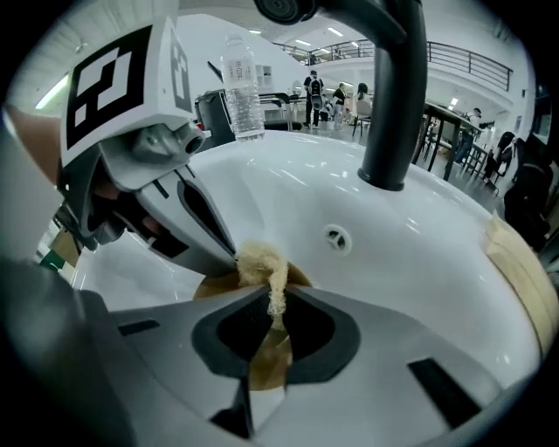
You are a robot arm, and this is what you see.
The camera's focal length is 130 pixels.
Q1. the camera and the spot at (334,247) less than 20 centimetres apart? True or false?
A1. true

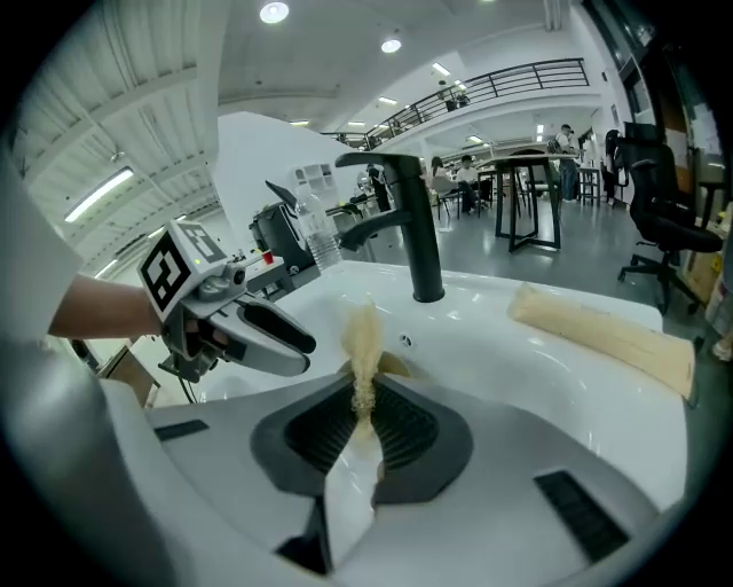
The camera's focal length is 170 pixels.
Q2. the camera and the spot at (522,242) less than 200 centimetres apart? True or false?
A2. true

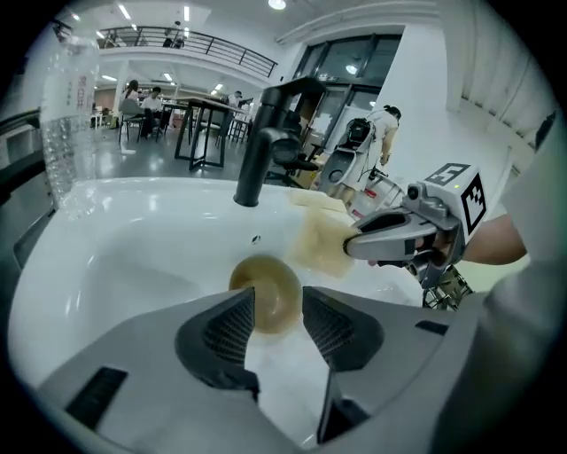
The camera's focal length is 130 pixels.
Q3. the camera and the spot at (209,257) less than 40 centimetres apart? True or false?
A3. true

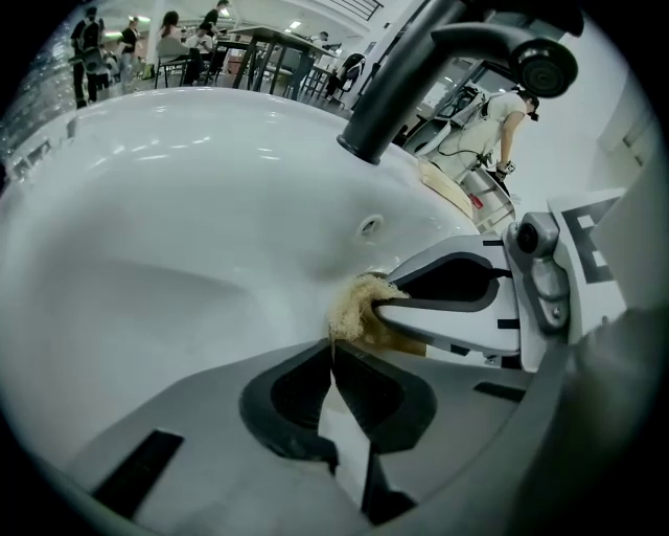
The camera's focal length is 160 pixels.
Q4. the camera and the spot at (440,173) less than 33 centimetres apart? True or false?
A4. true

